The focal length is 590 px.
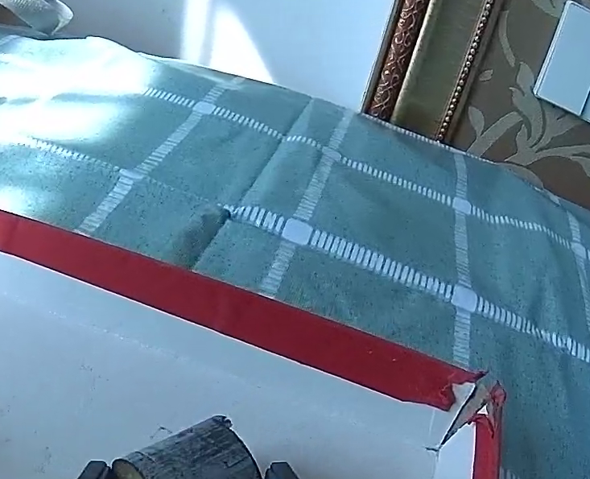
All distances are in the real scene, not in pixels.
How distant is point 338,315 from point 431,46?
0.981 ft

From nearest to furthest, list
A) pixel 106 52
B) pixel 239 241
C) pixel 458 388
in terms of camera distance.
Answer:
pixel 458 388 < pixel 239 241 < pixel 106 52

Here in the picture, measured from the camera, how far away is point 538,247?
360 mm

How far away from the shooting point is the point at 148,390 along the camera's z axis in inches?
7.57

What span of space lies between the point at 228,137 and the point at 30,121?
12.1 cm

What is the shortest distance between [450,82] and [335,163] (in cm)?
17.1

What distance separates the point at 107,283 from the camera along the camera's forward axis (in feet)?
0.674

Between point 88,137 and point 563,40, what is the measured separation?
1.224ft

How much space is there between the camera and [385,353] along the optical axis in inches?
7.85

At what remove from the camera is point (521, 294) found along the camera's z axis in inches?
12.49

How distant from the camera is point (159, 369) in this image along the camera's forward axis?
0.200 metres

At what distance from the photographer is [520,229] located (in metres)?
0.373

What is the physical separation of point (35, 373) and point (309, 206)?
17.9cm

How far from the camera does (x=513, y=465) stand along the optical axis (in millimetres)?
220

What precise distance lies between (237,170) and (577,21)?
315 millimetres

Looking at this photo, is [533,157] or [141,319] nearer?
[141,319]

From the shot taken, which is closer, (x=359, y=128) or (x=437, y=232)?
(x=437, y=232)

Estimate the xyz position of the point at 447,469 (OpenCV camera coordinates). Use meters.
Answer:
(0.055, 0.076, 0.191)

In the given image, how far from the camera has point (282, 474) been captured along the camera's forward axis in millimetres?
119

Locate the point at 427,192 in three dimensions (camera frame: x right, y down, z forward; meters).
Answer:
(0.086, -0.032, 0.385)

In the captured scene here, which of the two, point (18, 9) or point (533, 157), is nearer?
point (18, 9)

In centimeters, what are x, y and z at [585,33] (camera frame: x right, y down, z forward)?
(24.2, -17.4, 43.4)

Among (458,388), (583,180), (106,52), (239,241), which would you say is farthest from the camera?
(583,180)
